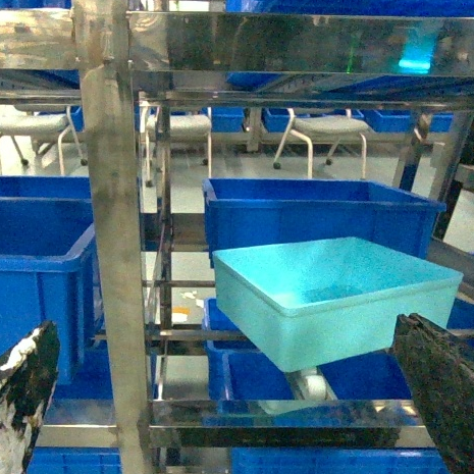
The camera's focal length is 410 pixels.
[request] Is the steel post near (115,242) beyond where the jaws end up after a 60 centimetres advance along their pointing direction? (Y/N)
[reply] N
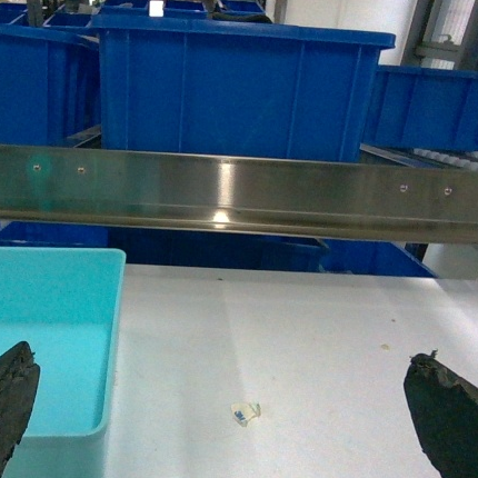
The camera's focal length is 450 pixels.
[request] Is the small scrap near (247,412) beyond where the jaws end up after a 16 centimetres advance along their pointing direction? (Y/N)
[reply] Y
